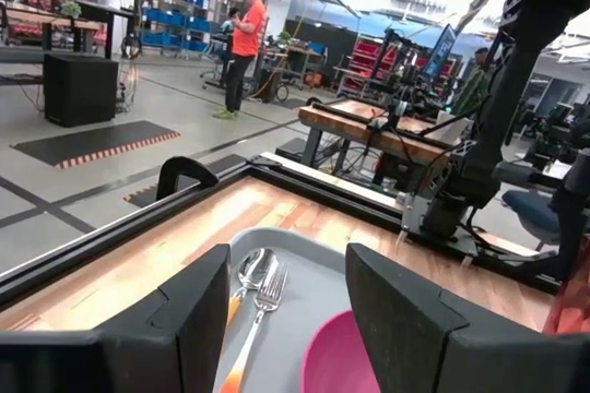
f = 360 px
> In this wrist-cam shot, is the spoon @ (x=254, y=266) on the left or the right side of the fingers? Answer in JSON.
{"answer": "left"}
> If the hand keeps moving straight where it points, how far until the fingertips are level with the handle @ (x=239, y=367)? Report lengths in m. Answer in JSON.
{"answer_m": 0.135}
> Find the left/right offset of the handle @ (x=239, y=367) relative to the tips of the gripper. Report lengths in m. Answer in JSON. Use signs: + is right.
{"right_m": -0.028}
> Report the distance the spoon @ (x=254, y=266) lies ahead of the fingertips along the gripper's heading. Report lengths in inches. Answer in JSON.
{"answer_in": 10.4}
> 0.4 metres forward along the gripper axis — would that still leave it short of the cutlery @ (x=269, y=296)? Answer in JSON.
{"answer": false}
